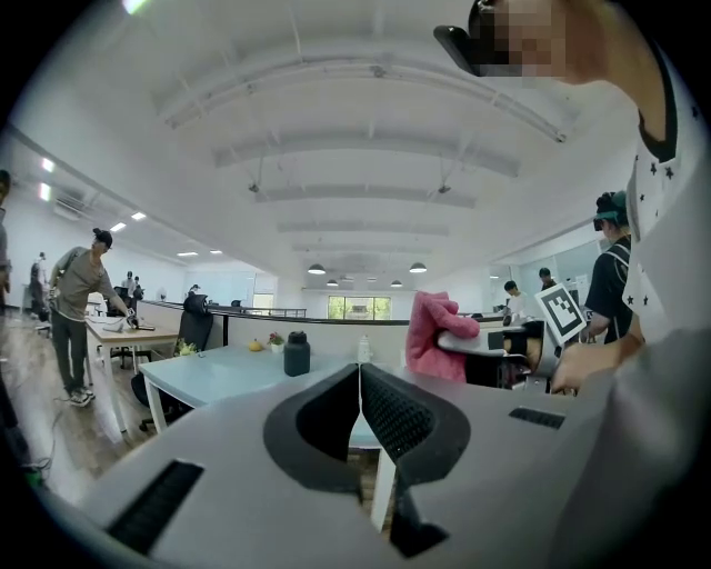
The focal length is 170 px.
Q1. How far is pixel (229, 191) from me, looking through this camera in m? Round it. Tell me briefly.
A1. The depth of pixel (229, 191) is 2.7 m.

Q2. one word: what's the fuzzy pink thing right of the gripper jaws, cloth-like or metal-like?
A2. Cloth-like

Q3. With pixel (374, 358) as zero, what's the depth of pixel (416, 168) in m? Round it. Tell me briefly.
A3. Depth-wise, pixel (416, 168) exceeds pixel (374, 358) by 1.6 m.

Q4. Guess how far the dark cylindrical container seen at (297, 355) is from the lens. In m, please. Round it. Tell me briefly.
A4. The dark cylindrical container seen at (297, 355) lies at roughly 0.8 m from the camera.

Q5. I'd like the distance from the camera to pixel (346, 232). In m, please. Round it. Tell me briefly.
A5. The distance from the camera to pixel (346, 232) is 5.2 m.

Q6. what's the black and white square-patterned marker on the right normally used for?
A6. It's a fiducial marker, used so cameras can track position and orientation.

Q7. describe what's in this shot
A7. A fisheye view past dark gripper jaws of a bright, open office-like room with tables and several people, some of them holding devices.

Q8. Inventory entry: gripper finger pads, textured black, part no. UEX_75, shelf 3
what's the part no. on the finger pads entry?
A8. UEX_75

